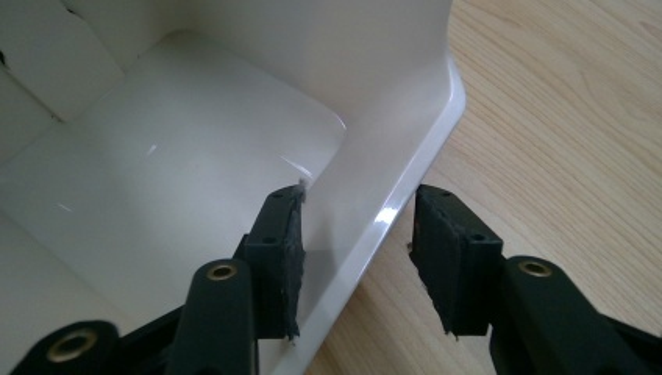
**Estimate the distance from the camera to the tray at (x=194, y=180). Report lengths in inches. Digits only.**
6

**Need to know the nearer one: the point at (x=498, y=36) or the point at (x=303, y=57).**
point at (x=303, y=57)

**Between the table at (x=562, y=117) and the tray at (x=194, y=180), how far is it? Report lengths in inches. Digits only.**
7

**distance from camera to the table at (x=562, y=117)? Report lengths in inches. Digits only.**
7

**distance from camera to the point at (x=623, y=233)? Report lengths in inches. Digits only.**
6

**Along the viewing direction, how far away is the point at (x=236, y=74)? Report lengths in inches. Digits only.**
7

